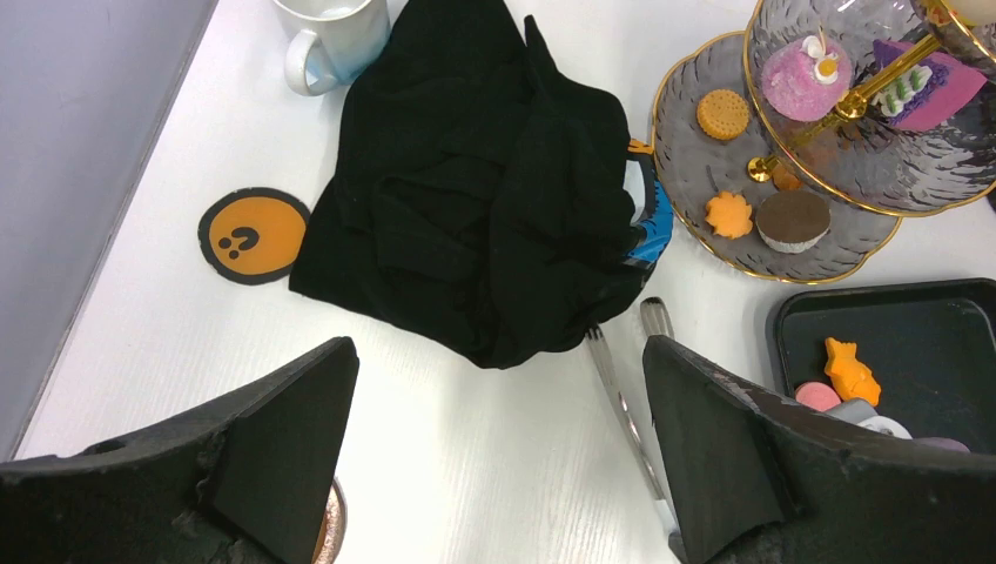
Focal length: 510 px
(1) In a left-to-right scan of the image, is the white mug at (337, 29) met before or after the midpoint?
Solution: before
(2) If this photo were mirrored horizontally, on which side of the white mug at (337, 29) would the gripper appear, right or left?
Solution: left
